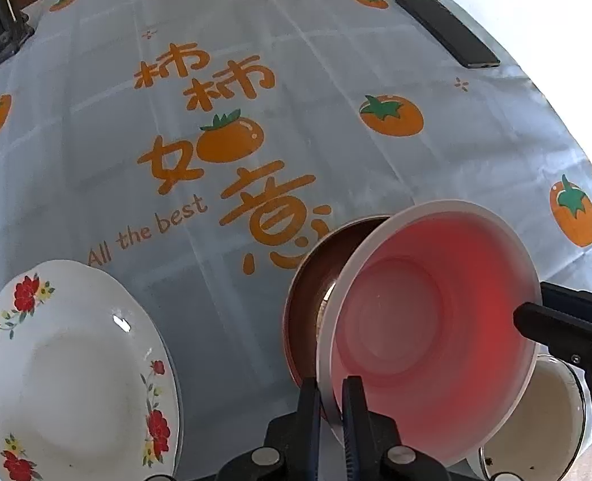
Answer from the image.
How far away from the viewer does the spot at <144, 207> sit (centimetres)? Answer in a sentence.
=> From where the picture was taken, the spot at <144, 207> is about 25.3 centimetres away.
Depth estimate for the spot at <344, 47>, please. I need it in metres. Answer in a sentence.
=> The estimated depth of the spot at <344, 47> from the camera is 0.339 metres.
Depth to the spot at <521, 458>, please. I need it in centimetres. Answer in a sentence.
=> In this image, the depth of the spot at <521, 458> is roughly 19.2 centimetres.
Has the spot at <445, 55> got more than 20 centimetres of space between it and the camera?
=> yes
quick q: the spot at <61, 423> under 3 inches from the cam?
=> no
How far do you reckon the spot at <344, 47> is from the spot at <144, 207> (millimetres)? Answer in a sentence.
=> The vector from the spot at <344, 47> to the spot at <144, 207> has a length of 263 millimetres.
